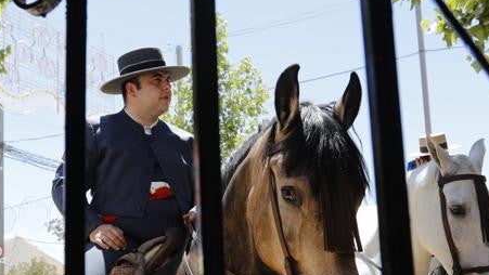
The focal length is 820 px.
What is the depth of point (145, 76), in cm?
326.7
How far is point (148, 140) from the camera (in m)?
3.15
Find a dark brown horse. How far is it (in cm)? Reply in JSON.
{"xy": [264, 263], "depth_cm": 262.3}
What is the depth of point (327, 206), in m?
2.45
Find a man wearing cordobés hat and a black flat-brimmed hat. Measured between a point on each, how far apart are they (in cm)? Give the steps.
Man wearing cordobés hat: pixel (121, 197), depth: about 310.1 cm
Black flat-brimmed hat: pixel (141, 67), depth: about 326.0 cm
Gap across the image: about 53.1 cm
Depth gap = 326.0 - 310.1 = 15.9 cm
Distance = sqrt(gap across the image^2 + depth gap^2) = sqrt(53.1^2 + 15.9^2) = 55.4 cm
